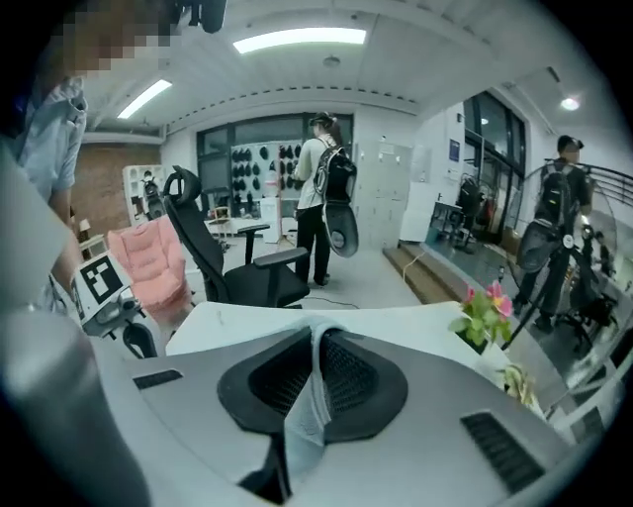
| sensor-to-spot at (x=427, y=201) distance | 2.1 metres |
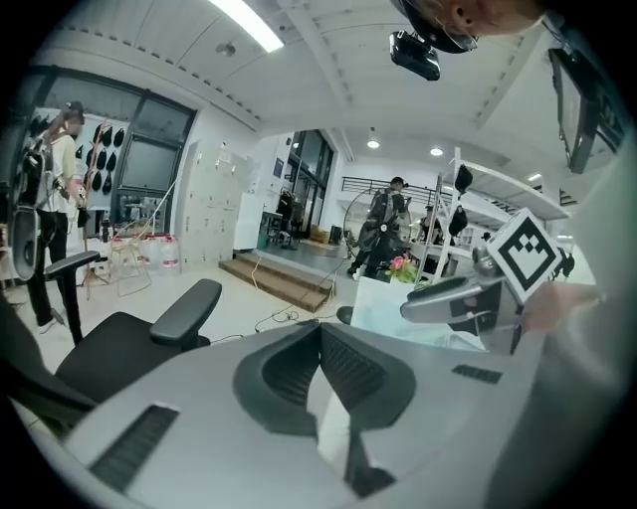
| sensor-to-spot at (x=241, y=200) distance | 2.3 metres |
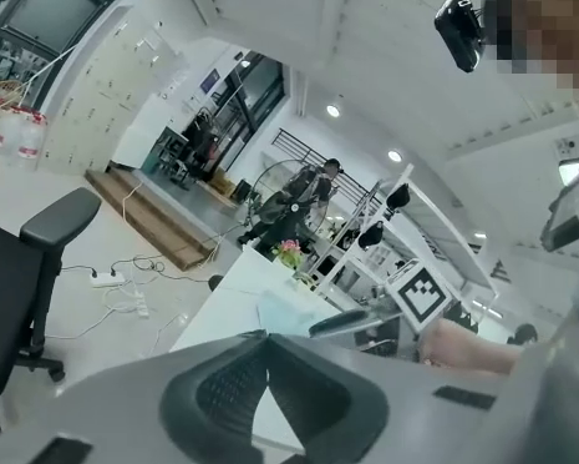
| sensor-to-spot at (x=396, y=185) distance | 1.5 metres |
